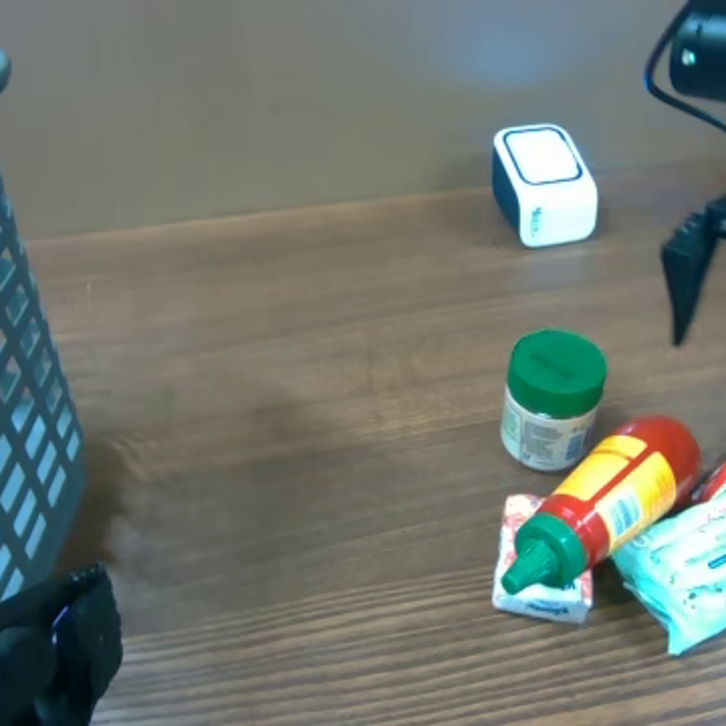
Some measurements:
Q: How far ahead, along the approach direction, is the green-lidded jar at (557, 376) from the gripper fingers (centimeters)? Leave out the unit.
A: 31.9
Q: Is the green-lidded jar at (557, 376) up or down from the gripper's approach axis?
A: down
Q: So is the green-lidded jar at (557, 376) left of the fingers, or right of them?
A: right
